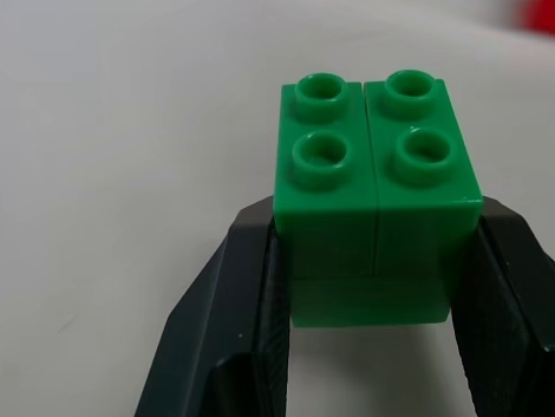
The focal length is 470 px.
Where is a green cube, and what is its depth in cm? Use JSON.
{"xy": [383, 182], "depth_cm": 7.6}
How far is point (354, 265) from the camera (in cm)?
8.2
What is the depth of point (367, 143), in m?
0.082
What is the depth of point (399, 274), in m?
0.083
